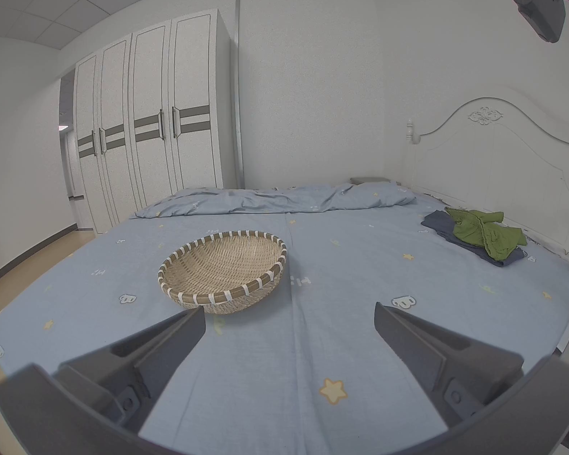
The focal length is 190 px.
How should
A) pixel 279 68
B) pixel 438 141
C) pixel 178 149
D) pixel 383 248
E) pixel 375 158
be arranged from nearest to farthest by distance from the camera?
pixel 383 248, pixel 438 141, pixel 178 149, pixel 279 68, pixel 375 158

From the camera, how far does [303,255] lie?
0.53m

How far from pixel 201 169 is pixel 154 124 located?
0.55 m

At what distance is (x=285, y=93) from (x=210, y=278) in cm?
183.4

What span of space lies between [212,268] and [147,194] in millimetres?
1390

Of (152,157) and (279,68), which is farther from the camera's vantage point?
(279,68)

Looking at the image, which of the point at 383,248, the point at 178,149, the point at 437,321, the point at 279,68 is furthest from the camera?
the point at 279,68

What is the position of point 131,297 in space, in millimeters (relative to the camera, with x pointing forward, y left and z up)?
(356, 359, -170)

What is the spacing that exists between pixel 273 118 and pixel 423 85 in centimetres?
135.6

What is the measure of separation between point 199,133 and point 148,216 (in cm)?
72.5

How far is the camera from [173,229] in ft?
2.44

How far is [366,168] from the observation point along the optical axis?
6.193 ft

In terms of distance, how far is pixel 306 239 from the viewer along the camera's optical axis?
24.31 inches

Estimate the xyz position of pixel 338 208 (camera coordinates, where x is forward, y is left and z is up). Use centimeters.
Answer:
(90.5, -26.7, 9.2)

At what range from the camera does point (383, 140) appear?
178.2 centimetres

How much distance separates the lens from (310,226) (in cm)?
72.3

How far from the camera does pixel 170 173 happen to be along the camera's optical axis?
132.6 cm

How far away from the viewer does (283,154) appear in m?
1.80

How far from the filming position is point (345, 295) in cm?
37.1

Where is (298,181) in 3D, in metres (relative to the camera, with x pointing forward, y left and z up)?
(1.902, -0.145, 0.478)

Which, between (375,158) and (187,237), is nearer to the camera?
(187,237)

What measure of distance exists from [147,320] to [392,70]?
2.38 m

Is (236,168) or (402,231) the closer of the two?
(402,231)
